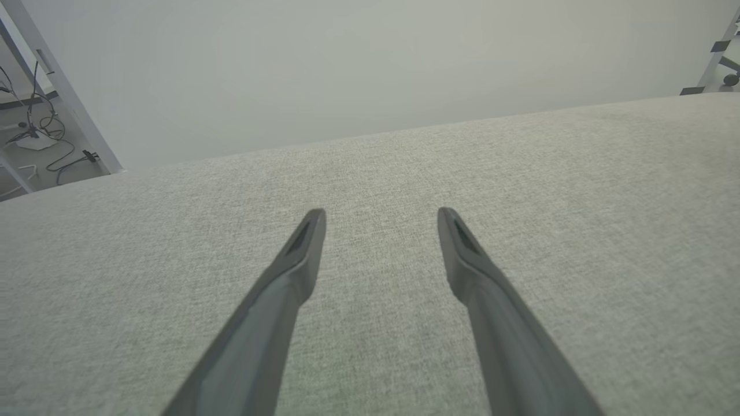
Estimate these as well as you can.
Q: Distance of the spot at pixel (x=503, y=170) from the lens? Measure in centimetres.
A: 20.0
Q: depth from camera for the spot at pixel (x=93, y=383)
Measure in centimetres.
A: 10.3
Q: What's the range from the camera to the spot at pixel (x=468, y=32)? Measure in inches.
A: 17.4
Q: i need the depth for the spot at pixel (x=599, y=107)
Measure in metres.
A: 0.326
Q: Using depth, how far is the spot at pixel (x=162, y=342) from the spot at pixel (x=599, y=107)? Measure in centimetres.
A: 45.2
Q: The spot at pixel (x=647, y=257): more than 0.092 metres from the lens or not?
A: Yes.
